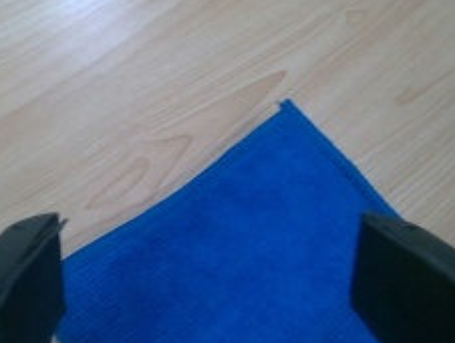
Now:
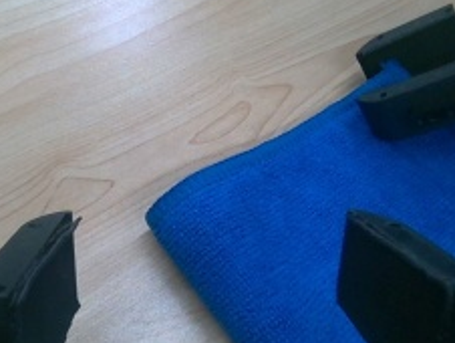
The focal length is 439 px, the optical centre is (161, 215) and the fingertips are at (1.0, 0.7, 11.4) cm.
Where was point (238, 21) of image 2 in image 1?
[141, 71]
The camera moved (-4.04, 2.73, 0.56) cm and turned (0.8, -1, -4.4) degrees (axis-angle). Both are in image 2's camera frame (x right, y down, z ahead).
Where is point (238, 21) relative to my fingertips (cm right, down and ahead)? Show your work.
Match in image 1: (141, 71)
Lens distortion: small
With the camera's turn undone = (141, 71) rotated by (-0.8, 1, 4.4) degrees = (160, 77)
Disparity in x = 160 − 238 = -78 px
Pixels from centre = 160 − 161 = -1 px
Depth = (focal length × move right − pixels from centre × move ahead) ÷ disparity = (439 × (-4.04) − (-1) × 0.56) ÷ (-78) = (-1773.56 − (-0.56)) ÷ (-78) = -1773 ÷ (-78) = 22.7 cm
Right of the camera = (x − centre x) × depth ÷ focal length = (238 − 161) × 22.7 ÷ 439 = 4.0 cm
Down from the camera = (y − centre y) × depth ÷ focal length = (21 − 215) × 22.7 ÷ 439 = -10.0 cm
From the fingertips = (right, down, depth) − fingertips = (4.0, -10.0, 22.7) − (1.0, 0.7, 11.4) = (3.0, -10.7, 11.3) cm
Is that point where the fingertips would close? no
